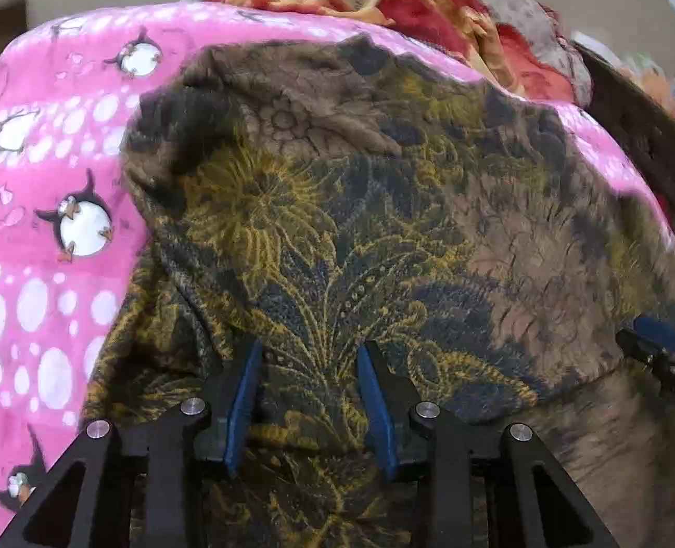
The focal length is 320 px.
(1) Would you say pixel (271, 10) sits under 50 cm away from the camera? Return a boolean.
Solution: True
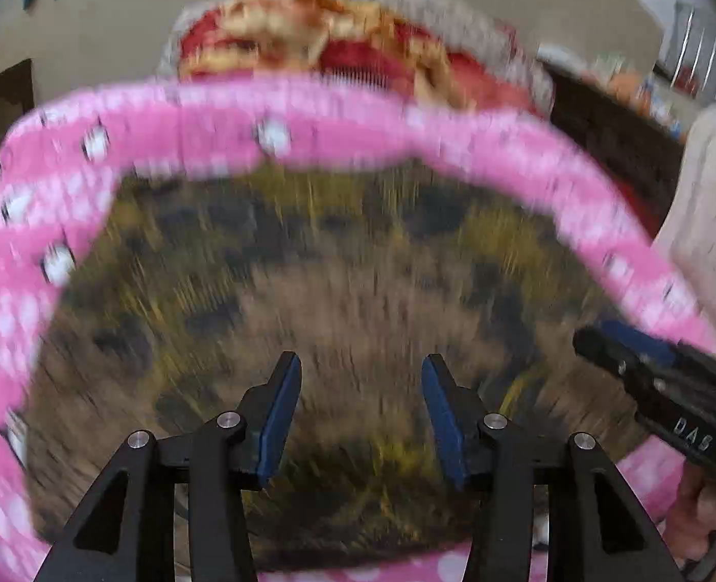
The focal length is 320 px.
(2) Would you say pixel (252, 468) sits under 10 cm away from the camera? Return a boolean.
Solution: True
